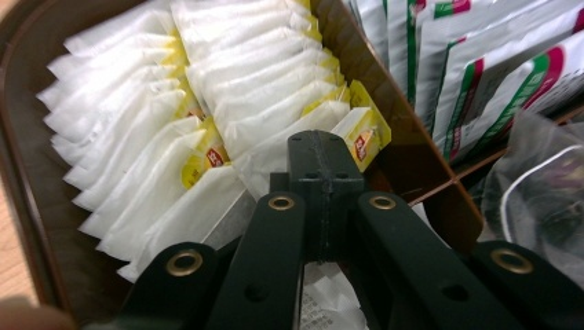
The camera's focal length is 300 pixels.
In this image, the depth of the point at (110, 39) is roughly 5 in.
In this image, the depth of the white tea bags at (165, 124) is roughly 5 in.
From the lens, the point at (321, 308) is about 4 in away.
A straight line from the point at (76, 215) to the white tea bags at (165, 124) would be 2 in long.
